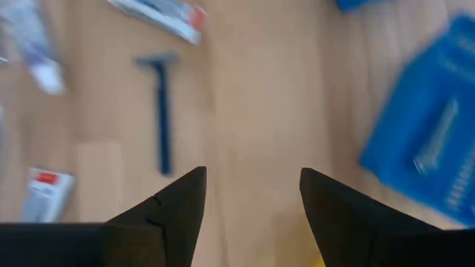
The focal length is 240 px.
Prompt: Would lining up on the razor at <159, 111> mean heading right?
Response: no

Prompt: If the end effector travels 6.1 cm straight along where it's pointed, does it stop short of the razor at <159, 111>?
Response: yes

